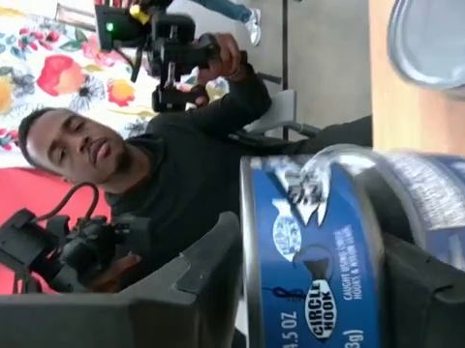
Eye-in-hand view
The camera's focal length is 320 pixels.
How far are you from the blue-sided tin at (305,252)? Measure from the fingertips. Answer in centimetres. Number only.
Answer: 3.9
